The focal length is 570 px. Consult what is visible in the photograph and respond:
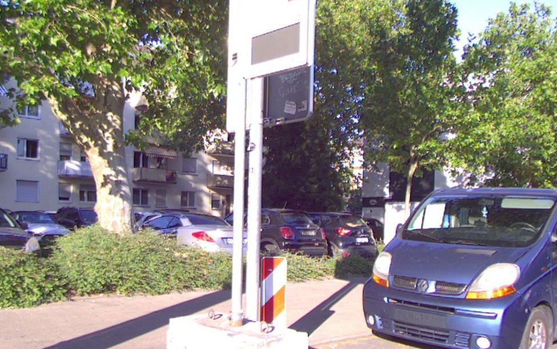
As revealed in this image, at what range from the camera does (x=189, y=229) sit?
12.6m

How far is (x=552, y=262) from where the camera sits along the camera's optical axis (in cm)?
648

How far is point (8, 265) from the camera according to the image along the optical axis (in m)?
7.45

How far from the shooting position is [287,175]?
116 ft

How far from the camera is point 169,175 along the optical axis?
45058 mm

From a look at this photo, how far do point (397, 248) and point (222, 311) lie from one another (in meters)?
2.48

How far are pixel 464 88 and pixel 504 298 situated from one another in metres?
13.2

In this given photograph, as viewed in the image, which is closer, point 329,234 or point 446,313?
point 446,313

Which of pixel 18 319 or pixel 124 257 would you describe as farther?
pixel 124 257

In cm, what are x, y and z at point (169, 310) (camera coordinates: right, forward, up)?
(-150, 760, -179)

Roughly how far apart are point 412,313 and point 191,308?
3092mm

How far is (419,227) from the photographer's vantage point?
7.42 meters

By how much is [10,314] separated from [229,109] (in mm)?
3613

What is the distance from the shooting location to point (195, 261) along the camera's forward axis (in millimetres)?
10059

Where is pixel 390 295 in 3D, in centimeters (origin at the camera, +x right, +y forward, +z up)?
(124, 655, -131)

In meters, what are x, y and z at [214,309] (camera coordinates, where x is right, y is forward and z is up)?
(-0.90, 7.91, -1.83)

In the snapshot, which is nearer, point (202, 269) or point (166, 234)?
point (202, 269)

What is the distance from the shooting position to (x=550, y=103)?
30.7 metres

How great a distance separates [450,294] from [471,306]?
9.8 inches

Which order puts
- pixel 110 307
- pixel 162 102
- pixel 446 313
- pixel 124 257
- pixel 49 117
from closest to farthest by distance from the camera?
pixel 446 313
pixel 110 307
pixel 124 257
pixel 162 102
pixel 49 117

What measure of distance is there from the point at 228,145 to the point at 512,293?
43.5 meters

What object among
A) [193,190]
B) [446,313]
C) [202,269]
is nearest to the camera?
[446,313]

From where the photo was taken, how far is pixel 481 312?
19.3 ft
